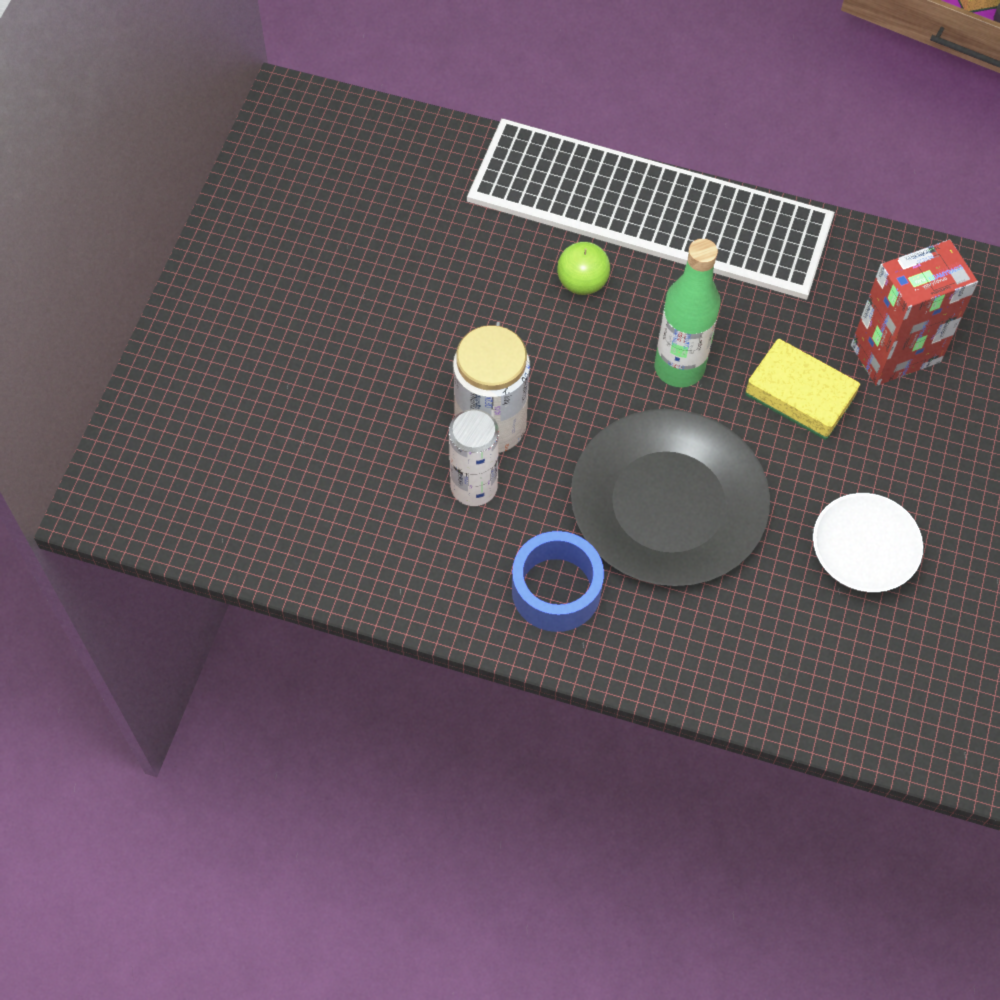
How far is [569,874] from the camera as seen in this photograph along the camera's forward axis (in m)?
2.550

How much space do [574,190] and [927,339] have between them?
472 mm

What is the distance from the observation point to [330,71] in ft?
10.686

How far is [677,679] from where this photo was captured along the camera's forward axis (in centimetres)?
180.5

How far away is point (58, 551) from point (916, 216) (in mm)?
1858

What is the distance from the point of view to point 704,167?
3162 millimetres

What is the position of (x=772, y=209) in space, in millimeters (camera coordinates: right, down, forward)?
(335, -357, 2070)

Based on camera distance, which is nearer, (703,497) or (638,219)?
(703,497)

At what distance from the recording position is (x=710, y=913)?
8.286 ft

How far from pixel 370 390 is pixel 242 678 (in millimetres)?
872

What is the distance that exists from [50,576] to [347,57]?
164.2 cm

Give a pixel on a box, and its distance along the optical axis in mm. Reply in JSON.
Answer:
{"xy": [913, 312], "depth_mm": 1843}

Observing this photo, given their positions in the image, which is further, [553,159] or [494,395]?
[553,159]

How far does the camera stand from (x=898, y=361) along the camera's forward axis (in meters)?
1.940

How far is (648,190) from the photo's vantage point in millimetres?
2080

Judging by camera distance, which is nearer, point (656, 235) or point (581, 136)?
point (656, 235)

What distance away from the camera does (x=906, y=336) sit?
1.889 meters

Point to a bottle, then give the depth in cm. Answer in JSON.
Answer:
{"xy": [689, 319], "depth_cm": 184.6}

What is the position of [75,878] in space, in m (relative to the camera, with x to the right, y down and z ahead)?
(-0.640, 0.570, 2.538)
